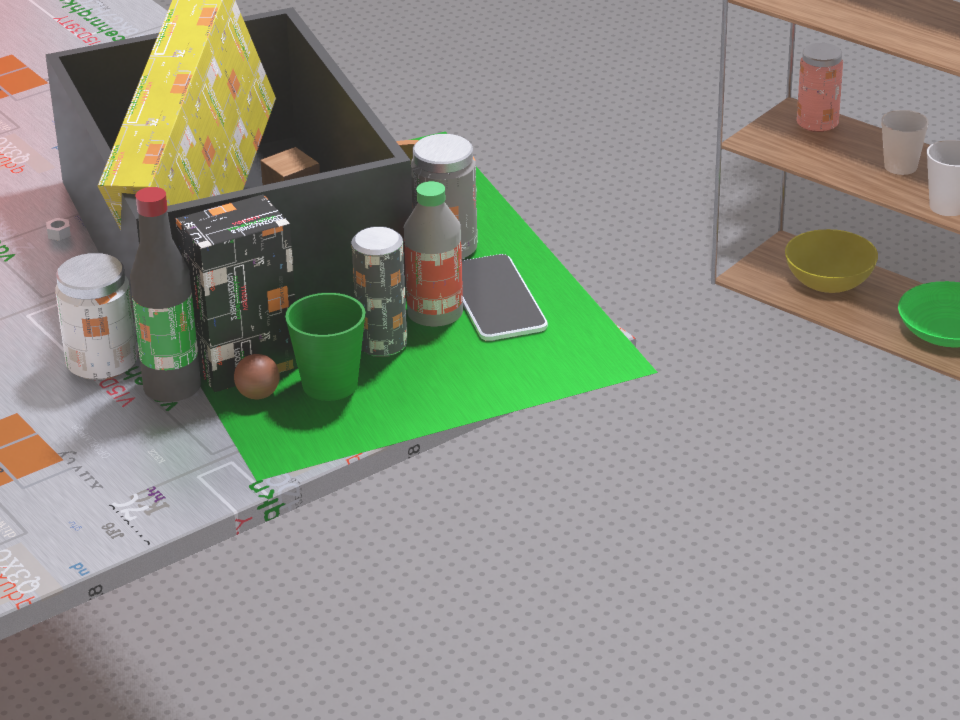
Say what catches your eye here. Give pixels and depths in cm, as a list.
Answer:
- box [192,109]: 257.4 cm
- nut [58,229]: 274.8 cm

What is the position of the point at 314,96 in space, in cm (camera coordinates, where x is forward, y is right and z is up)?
(280.8, -19.3, 30.8)

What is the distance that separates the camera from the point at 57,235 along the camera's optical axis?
2.750 metres

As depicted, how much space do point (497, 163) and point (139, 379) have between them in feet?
7.656

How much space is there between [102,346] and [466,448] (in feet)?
5.124

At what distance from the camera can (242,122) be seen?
2.703 m

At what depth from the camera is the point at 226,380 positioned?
2.495 meters

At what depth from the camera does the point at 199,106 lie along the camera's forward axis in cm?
259.1

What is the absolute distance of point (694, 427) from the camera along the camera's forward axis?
13.243ft

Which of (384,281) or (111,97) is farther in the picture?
(111,97)

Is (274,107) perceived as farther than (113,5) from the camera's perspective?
No

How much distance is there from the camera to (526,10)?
534.4 centimetres

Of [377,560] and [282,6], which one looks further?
[282,6]

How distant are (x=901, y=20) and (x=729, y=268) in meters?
0.636

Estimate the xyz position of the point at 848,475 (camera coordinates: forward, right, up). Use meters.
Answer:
(3.919, 0.601, -0.188)

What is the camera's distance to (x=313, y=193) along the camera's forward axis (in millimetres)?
2524

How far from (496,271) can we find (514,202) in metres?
2.003

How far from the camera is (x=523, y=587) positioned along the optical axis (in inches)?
145.69
